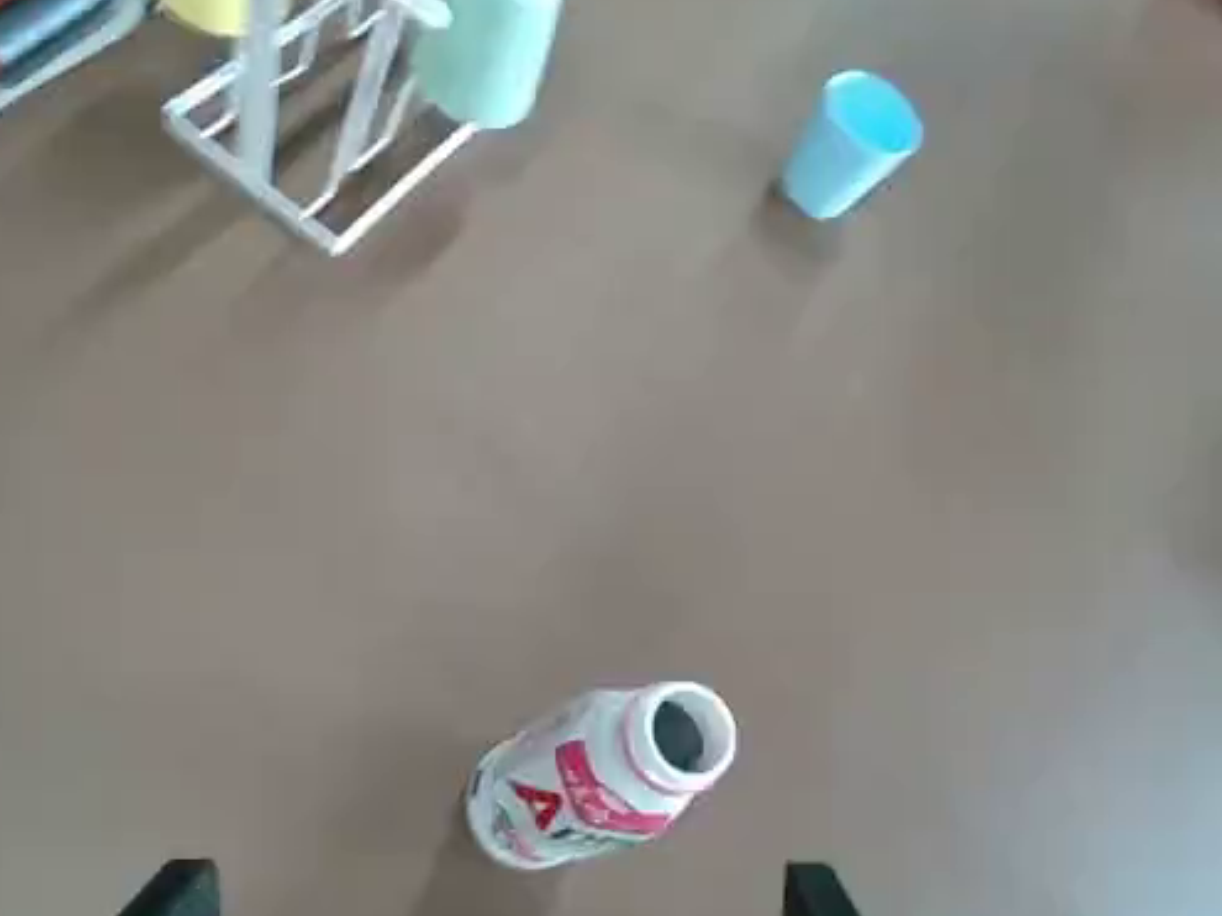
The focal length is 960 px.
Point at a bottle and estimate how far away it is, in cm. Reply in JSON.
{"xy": [598, 771], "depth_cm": 35.3}
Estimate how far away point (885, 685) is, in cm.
61.2
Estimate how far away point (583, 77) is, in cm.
72.2
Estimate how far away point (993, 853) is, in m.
0.593
